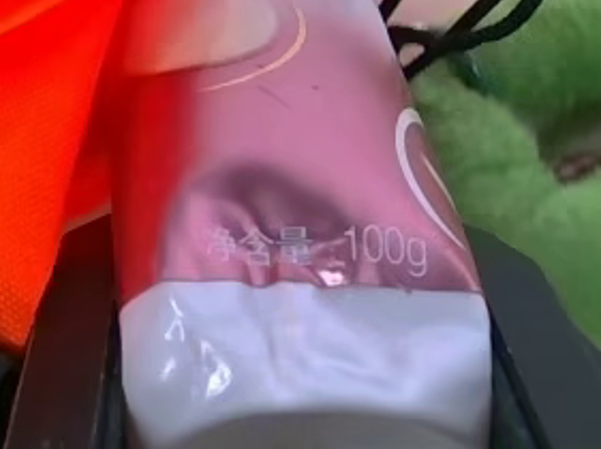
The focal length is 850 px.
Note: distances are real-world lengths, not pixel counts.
Straight-line distance, the spot at pixel x=165, y=311 to the spot at pixel x=321, y=131: 0.021 meters.
In this image, the depth of the spot at pixel x=165, y=311 is roughly 0.063 meters.
In the depth comparison of the spot at pixel x=507, y=291 and the spot at pixel x=518, y=142, the closer one is the spot at pixel x=507, y=291.
Measured from the camera, the spot at pixel x=392, y=86 is 0.086 meters away.
The distance between the lens and the spot at pixel x=349, y=11 is 0.092 meters.
The spot at pixel x=321, y=131 has a depth from the camera of 0.072 meters.
